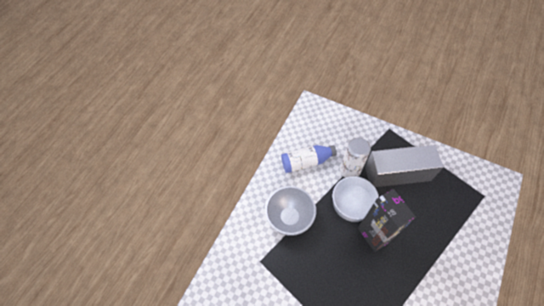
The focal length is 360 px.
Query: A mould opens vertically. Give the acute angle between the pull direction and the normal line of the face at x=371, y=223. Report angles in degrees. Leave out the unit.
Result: 90
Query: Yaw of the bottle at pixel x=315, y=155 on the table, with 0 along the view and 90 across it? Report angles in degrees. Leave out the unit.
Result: 77
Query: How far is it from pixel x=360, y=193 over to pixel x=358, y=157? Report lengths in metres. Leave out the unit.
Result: 0.133
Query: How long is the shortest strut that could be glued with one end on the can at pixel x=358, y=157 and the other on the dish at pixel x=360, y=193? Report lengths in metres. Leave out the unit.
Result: 0.007
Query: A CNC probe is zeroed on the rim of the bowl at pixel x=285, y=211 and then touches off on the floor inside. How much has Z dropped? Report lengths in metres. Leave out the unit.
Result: 0.050
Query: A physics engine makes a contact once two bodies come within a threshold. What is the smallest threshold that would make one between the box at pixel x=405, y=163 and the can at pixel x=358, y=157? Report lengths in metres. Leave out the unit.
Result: 0.016
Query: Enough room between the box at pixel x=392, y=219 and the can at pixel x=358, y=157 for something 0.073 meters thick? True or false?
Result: True.
